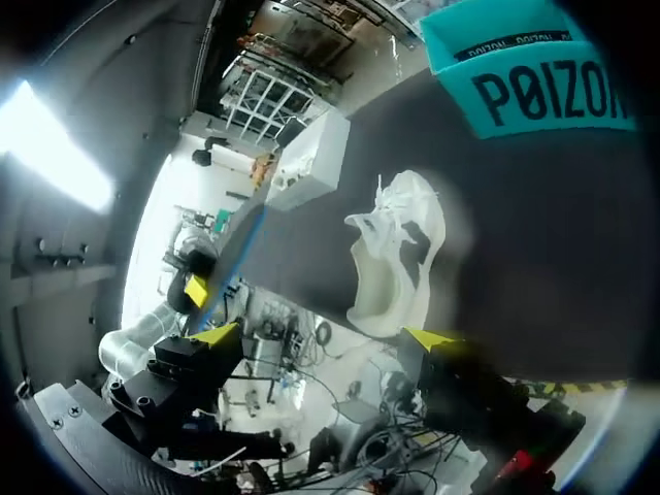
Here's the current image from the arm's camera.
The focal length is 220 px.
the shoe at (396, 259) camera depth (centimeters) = 28.2
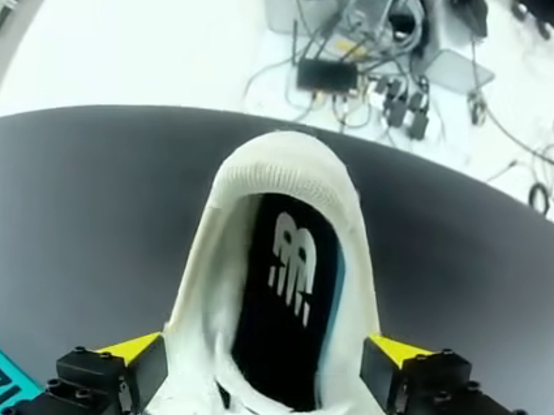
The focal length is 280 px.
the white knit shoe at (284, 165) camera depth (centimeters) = 9.5
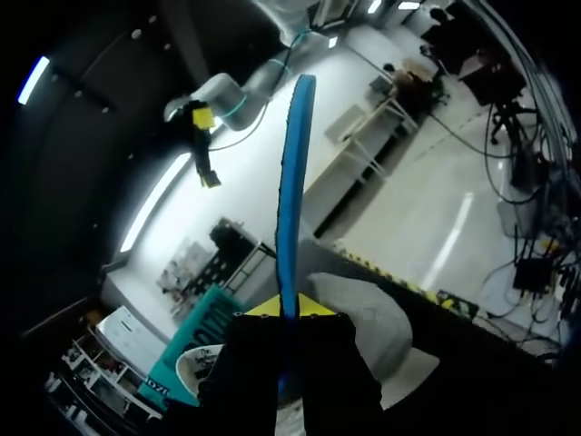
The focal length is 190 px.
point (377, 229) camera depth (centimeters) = 186.5
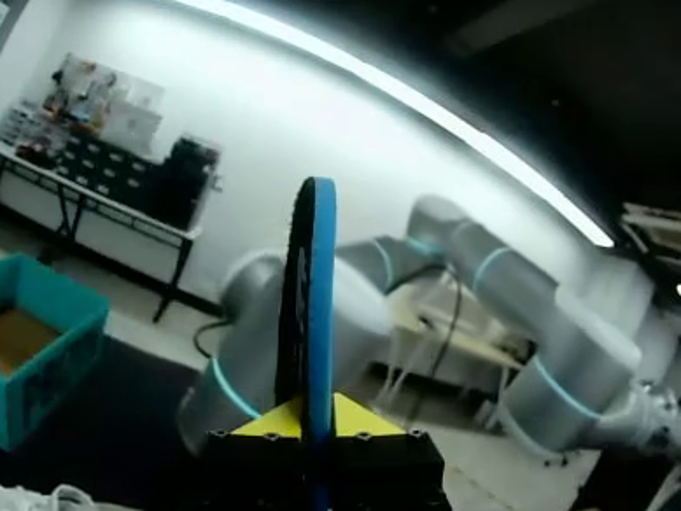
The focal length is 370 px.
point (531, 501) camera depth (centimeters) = 220.8
